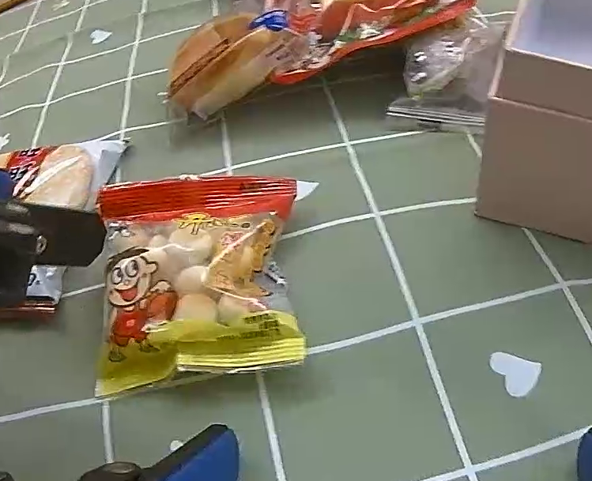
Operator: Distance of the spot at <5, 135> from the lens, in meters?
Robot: 0.30 m
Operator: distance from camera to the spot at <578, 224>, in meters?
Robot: 0.18 m
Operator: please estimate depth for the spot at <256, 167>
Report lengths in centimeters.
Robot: 24 cm
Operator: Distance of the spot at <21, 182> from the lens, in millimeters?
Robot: 227 mm
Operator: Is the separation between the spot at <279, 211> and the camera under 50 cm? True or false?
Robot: true
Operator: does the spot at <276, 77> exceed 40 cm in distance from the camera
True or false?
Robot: false
